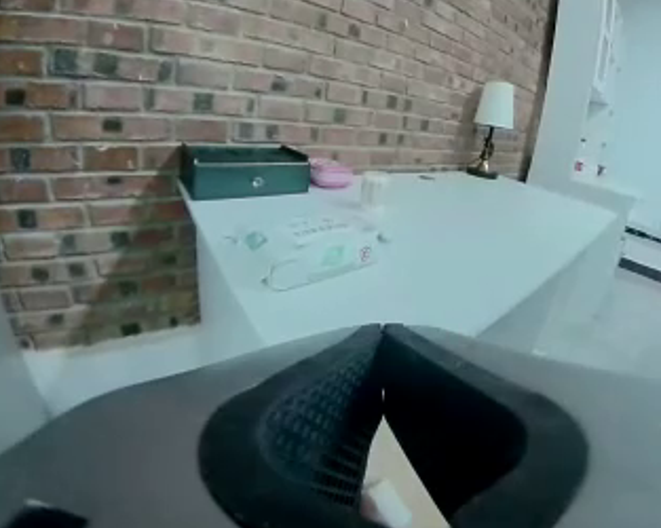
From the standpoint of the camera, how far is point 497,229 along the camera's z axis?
65.8cm

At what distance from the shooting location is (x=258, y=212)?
586 mm

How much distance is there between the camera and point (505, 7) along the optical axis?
98.8 cm

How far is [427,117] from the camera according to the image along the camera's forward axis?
3.375 ft

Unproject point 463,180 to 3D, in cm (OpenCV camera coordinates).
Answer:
(48.6, -29.0, 107.8)

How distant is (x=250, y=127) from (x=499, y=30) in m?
1.204

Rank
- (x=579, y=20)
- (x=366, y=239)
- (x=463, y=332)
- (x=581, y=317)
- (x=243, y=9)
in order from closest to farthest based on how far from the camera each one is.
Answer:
(x=463, y=332) < (x=366, y=239) < (x=243, y=9) < (x=579, y=20) < (x=581, y=317)

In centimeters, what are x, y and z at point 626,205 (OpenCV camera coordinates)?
(149.6, -19.6, 122.7)

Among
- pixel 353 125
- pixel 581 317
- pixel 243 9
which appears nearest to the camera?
pixel 243 9

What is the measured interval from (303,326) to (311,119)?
634 mm

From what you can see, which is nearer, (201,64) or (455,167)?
(201,64)

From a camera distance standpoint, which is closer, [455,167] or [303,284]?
[303,284]

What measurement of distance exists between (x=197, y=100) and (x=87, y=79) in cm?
23.0

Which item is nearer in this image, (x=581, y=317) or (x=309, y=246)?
(x=309, y=246)

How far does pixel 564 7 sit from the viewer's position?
43.13 inches

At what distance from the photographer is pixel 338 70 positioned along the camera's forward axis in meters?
0.759

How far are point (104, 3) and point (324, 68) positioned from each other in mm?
534

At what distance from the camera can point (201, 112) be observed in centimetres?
64.1

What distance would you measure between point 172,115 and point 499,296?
2.306 feet

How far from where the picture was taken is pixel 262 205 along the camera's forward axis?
61.8 cm

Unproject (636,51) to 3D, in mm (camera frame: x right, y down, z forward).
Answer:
(2514, -1564, 1506)

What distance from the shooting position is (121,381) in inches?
31.89

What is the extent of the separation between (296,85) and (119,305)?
69.7 cm
